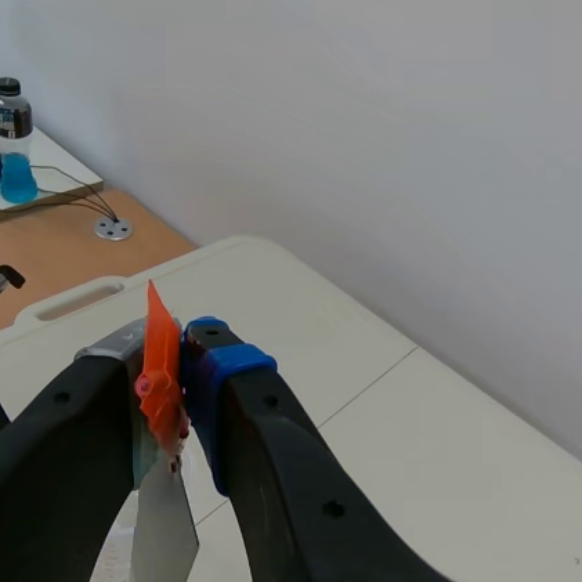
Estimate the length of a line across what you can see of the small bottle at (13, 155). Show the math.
Actual size ≈ 22.6 cm
Endpoints: (8, 77), (17, 203)
Size in pixels = √((17 - 8)² + (203 - 77)²) = 126 px
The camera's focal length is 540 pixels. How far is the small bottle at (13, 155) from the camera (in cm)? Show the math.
Depth = focal length × actual size / size in pixels = 540 × 22.6 / 126 = 96.9 cm
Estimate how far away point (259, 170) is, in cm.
85.1
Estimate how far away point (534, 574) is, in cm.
43.8
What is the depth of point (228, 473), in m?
0.102
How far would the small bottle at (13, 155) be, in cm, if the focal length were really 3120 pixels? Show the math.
Depth = focal length × actual size / size in pixels = 3120 × 22.6 / 126 = 559.6 cm
